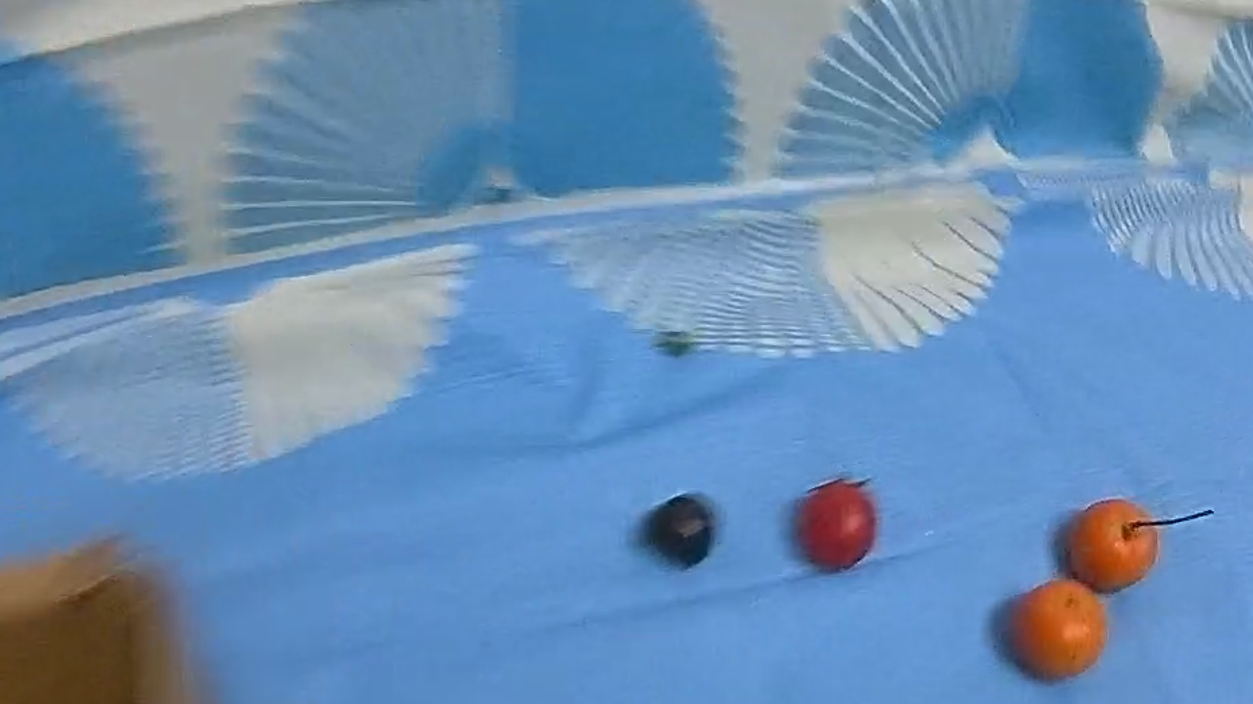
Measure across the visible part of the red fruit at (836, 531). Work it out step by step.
Actual size ≈ 3.5 cm
Edges: (836, 479), (836, 569)
Size in the image = 569 - 479 = 90 px
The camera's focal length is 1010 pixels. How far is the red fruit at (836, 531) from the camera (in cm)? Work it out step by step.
Depth = focal length · actual size / size in the image = 1010 · 3.5 / 90 = 39.3 cm
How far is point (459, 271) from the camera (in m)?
0.465
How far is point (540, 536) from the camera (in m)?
0.396
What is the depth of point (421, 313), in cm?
45.0
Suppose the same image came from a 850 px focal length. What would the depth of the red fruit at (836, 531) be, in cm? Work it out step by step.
Depth = focal length · actual size / size in the image = 850 · 3.5 / 90 = 33.1 cm
